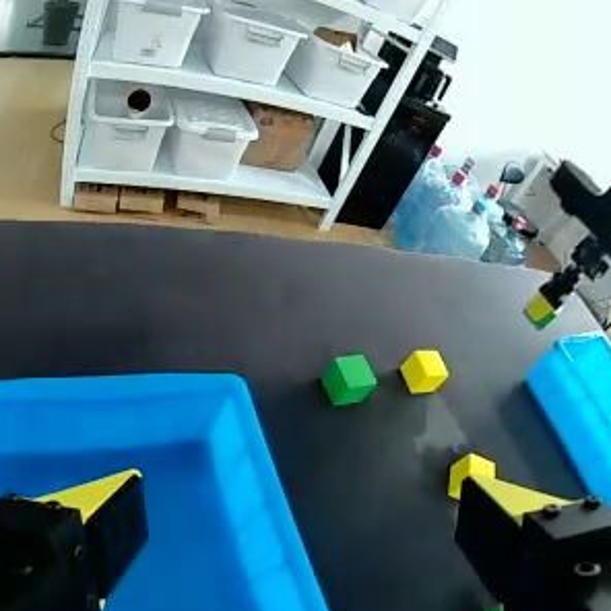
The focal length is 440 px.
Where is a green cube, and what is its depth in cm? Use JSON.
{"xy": [351, 378], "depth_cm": 34.9}
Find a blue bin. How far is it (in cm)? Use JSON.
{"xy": [599, 413], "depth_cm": 40.0}
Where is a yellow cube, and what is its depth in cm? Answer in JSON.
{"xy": [426, 372], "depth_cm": 38.9}
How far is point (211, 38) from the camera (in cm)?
123.1
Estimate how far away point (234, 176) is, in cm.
163.7
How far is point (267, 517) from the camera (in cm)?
22.2
